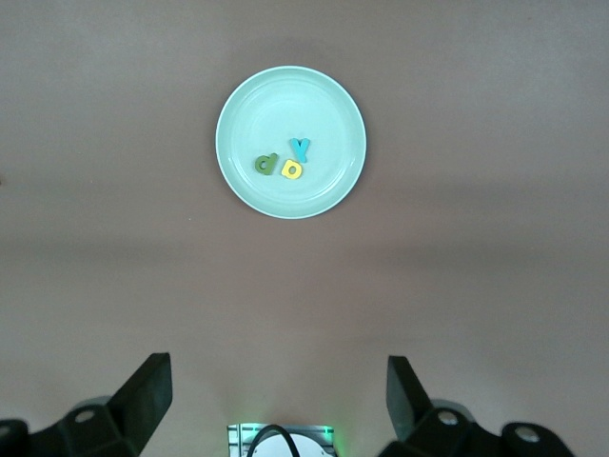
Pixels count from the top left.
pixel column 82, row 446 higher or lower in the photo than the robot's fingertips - lower
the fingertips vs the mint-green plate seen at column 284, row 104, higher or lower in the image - lower
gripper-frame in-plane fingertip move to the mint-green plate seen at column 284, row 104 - left: 1.6 cm, then up: 18.7 cm
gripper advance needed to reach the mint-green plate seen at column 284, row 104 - 34.7 cm
